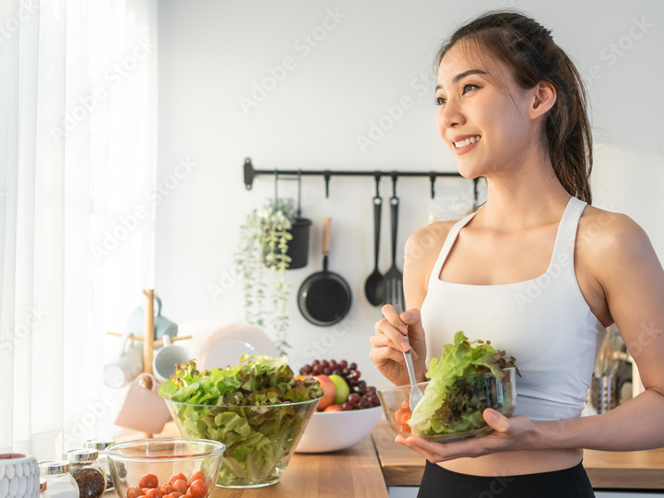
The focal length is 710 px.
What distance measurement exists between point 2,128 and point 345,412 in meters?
0.90

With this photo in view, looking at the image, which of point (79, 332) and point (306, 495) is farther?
point (79, 332)

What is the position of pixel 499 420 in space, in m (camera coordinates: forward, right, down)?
(0.80, 0.19, 0.20)

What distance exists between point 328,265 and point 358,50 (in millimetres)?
734

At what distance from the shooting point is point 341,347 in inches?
92.7

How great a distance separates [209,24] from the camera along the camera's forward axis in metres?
2.39

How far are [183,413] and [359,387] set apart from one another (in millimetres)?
535

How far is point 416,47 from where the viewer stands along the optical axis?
238cm

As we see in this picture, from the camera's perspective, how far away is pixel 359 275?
2.37 m

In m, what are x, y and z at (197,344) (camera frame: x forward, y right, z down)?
(1.79, -0.34, 0.24)

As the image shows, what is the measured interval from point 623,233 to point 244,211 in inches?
62.6

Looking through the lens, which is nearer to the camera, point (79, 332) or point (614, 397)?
point (79, 332)

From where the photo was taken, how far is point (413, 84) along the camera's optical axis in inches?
93.7

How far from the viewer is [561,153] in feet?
3.67

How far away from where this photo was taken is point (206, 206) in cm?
237

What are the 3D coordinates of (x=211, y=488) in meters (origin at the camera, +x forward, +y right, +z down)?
(1.12, -0.19, 0.38)

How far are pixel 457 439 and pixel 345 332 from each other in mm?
1522

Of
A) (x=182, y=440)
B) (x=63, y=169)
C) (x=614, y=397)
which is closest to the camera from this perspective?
(x=182, y=440)

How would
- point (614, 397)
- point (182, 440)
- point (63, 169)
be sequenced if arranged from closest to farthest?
point (182, 440), point (63, 169), point (614, 397)

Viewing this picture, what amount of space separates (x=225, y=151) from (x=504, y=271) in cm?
151

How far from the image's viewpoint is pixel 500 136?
1014 millimetres

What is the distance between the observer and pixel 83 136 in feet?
5.09

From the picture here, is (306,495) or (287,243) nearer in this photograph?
(306,495)
